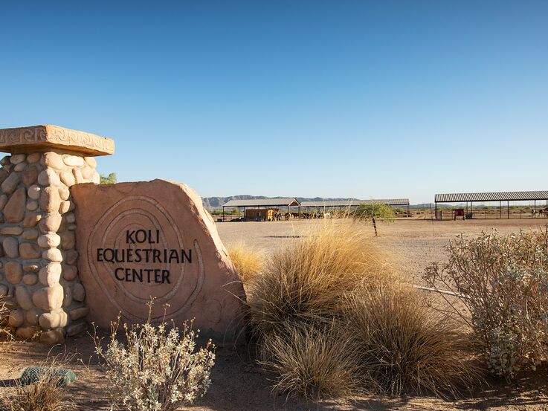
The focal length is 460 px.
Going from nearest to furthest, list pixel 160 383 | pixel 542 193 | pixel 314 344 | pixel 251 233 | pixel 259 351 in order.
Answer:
pixel 160 383 → pixel 314 344 → pixel 259 351 → pixel 251 233 → pixel 542 193

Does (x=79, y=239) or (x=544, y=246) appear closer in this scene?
(x=544, y=246)

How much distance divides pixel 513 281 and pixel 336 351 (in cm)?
149

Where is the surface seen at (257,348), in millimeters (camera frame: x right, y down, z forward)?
(-170, 1455, 4593)

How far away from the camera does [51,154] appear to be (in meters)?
5.12

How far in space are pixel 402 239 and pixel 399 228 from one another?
30.4 ft

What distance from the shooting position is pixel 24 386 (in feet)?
10.5

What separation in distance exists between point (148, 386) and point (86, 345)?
6.89 ft

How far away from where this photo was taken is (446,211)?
57.6m

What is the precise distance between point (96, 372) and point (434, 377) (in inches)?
114

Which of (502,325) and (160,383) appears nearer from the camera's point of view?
(160,383)

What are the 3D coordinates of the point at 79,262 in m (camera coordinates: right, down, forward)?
(-2.30, 0.68, 5.31)

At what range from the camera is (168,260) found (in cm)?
491

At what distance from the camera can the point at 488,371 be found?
155 inches

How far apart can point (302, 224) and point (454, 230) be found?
65.5ft

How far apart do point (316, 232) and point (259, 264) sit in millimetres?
1820

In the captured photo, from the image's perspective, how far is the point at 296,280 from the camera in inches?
190

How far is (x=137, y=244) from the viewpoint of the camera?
16.6 ft

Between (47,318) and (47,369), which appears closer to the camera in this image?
(47,369)

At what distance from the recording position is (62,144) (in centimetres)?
501

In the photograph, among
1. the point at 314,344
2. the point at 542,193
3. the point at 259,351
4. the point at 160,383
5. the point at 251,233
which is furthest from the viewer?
the point at 542,193

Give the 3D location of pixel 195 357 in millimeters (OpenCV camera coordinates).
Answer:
(-553, 1077, 3169)

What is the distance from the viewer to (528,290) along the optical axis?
3495 millimetres
